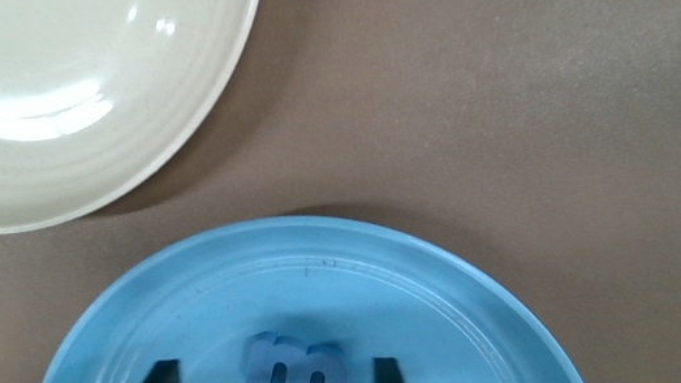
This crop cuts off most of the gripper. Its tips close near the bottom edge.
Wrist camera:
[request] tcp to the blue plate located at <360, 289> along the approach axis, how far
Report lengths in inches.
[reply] 0.6 in
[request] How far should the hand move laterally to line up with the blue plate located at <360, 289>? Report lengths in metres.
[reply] right: 0.029 m
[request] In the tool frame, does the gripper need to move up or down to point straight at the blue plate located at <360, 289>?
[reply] up
